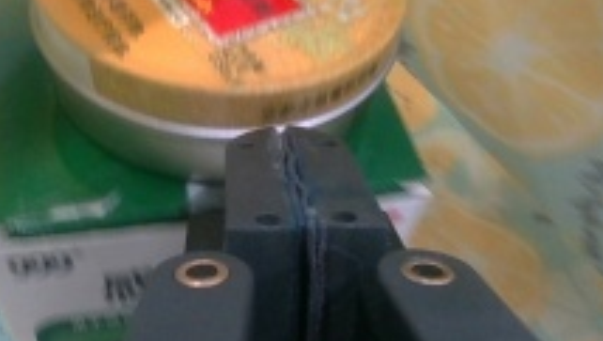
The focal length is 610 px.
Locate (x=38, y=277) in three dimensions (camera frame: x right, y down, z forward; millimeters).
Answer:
(-44, 18, 97)

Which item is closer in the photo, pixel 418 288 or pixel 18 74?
pixel 418 288

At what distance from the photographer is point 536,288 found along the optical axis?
195 mm

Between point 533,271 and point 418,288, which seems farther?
point 533,271

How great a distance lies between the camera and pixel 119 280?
4.01 inches

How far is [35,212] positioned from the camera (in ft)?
0.31

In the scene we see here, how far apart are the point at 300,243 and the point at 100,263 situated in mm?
37

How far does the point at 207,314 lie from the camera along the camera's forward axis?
6.6cm

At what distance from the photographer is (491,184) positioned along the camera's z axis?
0.22 metres

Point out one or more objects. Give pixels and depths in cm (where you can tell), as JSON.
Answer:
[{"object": "round tin", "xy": [221, 1]}, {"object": "carton", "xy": [60, 184], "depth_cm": 9.7}]

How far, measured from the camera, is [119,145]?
100 mm

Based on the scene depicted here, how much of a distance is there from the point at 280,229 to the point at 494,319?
28mm

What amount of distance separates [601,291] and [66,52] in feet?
0.58

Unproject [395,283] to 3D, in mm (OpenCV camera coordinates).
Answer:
(11, 14, 75)

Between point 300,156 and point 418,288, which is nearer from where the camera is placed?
point 418,288

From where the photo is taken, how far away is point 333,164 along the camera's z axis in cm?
9.4

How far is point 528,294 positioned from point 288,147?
0.414ft

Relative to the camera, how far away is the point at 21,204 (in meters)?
0.10
